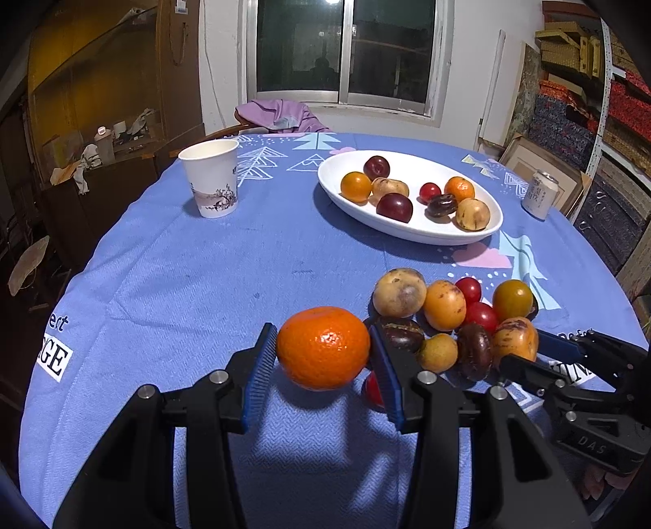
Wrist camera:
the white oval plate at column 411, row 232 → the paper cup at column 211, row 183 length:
0.22 m
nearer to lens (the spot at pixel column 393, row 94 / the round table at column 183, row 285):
the round table at column 183, row 285
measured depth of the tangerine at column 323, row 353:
0.10 m
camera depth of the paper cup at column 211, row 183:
0.25 m
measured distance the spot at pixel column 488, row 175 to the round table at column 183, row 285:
0.64 m
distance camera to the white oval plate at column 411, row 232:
0.22 m
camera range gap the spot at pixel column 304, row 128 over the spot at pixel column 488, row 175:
0.48 m
